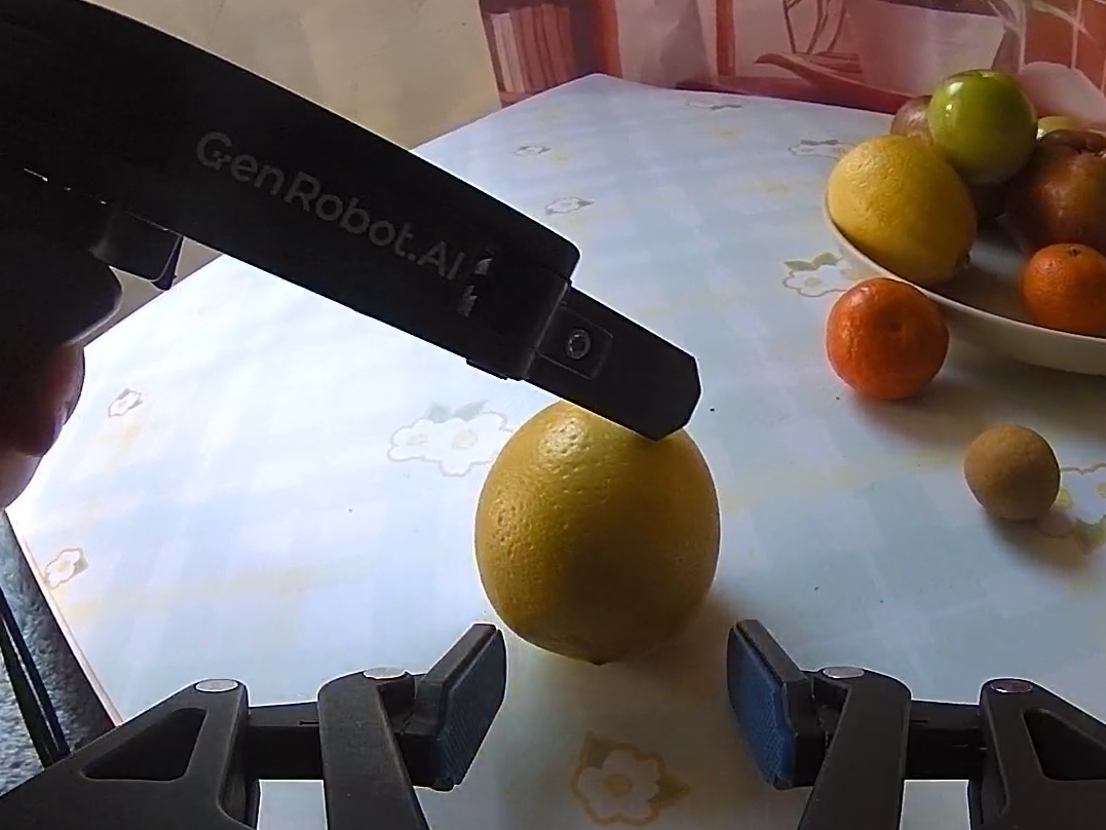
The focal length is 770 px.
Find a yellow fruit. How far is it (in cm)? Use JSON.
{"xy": [596, 526], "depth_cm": 13.2}
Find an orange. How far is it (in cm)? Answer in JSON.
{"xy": [886, 331], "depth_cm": 22.1}
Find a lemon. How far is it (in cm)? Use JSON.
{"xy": [898, 196], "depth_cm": 25.3}
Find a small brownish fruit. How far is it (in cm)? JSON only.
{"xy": [1012, 469], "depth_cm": 18.1}
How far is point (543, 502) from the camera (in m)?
0.135
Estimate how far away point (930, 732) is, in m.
0.083
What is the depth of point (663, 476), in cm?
13.7
